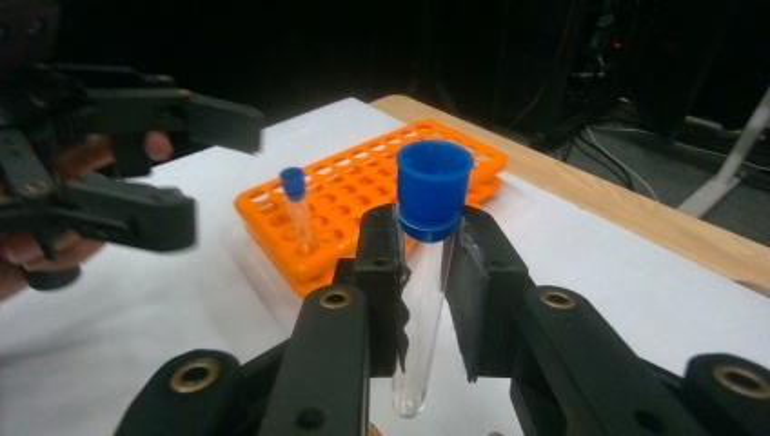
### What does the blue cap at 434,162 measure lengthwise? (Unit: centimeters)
Approximately 1.9 centimeters.

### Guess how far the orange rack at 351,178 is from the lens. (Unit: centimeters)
It's about 37.2 centimeters away.

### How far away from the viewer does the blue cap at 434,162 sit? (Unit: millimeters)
Maybe 73 millimeters.

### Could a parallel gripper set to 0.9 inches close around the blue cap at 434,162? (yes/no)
Yes.

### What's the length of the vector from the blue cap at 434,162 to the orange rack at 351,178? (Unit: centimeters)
It comes to 30.2 centimeters.

